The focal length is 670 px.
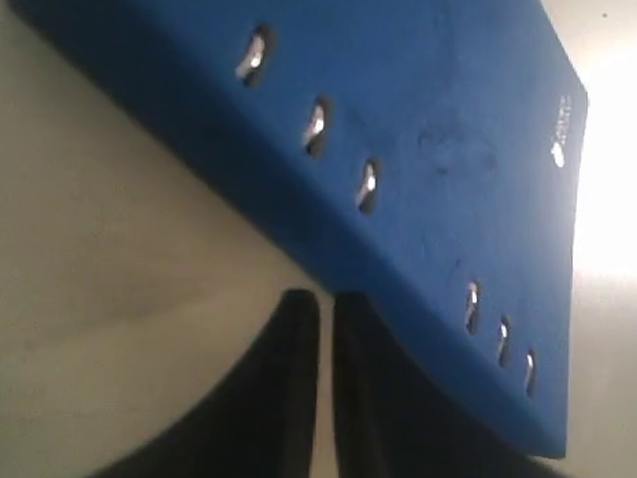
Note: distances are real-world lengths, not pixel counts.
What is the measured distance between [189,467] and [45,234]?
5.5 centimetres

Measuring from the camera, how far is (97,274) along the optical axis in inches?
4.36

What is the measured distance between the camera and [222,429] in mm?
73

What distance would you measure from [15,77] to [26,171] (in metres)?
0.014

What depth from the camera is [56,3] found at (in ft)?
0.332

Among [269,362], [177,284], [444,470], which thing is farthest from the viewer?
[177,284]

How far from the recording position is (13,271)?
10.2 cm

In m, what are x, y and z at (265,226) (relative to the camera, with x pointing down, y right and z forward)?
(-0.002, -0.011, 0.135)

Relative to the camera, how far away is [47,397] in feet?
0.344

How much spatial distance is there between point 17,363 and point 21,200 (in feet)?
0.078

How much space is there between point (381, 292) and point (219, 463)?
0.270 feet

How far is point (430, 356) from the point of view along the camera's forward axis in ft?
0.532

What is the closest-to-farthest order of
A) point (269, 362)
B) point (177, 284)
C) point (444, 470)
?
point (444, 470) → point (269, 362) → point (177, 284)

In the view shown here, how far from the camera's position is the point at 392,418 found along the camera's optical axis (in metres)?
0.077

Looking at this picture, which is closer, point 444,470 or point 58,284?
point 444,470

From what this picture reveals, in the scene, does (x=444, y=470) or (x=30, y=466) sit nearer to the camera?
(x=444, y=470)

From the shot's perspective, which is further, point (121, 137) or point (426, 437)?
point (121, 137)

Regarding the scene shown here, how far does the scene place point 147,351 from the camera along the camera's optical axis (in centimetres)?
11.7

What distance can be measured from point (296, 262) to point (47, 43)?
2.50 inches

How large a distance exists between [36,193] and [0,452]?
0.037 metres

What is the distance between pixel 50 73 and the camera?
0.351 ft

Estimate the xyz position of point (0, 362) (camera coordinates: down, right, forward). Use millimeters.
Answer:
(17, -45, 100)

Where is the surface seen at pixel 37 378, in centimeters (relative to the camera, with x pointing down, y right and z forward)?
(2.0, -4.1, 10.4)
